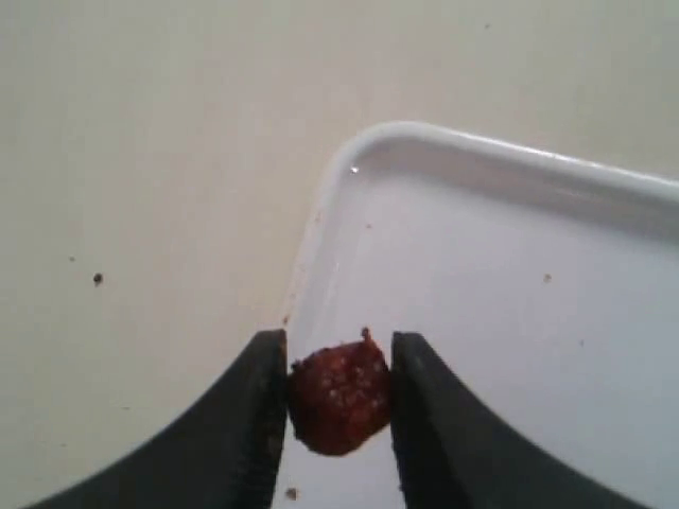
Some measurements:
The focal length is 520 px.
1. need distance the point at (x=659, y=123) to the point at (x=232, y=171)
(Unit: cm) Format: JSON
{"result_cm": 16.1}
2. What's the depth of the point at (x=195, y=46) in this frame, in cm? Format: JSON
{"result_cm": 23.5}
3. From the camera's viewpoint, is the point at (x=558, y=437) closer in than the point at (x=232, y=171)? Format: JSON
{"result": true}
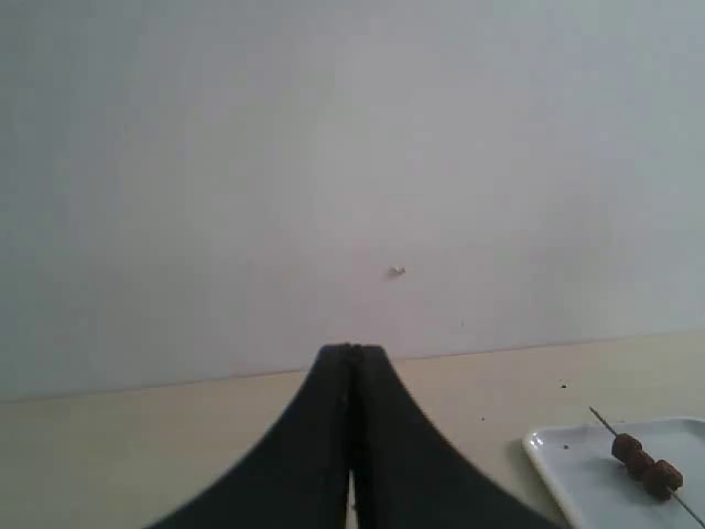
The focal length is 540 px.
4. need distance the point at (x=86, y=240) to the point at (x=673, y=332)
(Unit: cm) Format: JSON
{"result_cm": 78.7}
5. What's the depth of the point at (x=529, y=333) in this frame, in cm? Format: JSON
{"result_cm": 74.4}
6. From the camera's viewpoint, is the point at (x=673, y=332) closer in than the point at (x=421, y=111)? Format: JSON
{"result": false}
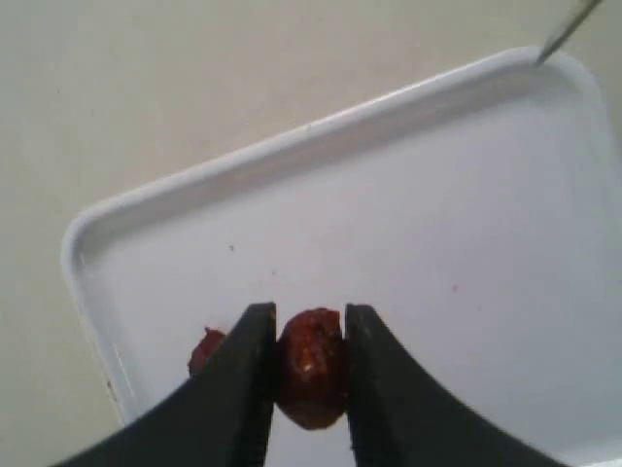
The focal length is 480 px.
7. need distance the point at (x=249, y=325) to the point at (x=451, y=51)
(Unit: cm) Format: JSON
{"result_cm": 15.8}
8. What's the depth of the point at (x=229, y=227) in this frame, in cm? Format: JSON
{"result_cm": 23.6}
9. From the camera's viewpoint, is the point at (x=587, y=296) closer in than the point at (x=249, y=325)? Format: JSON
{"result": false}
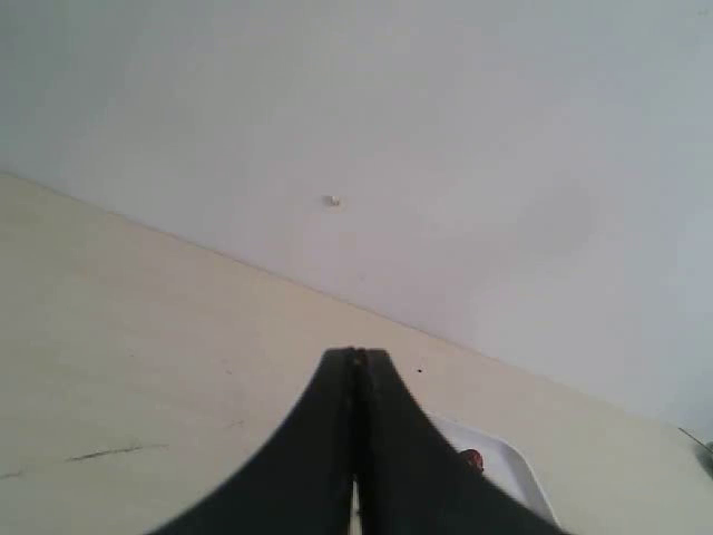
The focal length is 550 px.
10. need distance the point at (x=547, y=135) to the point at (x=355, y=334)
(Unit: cm) Format: JSON
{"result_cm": 34.4}
11. What's the depth of the point at (x=35, y=136) in this frame, in cm? Format: JSON
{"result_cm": 61.0}
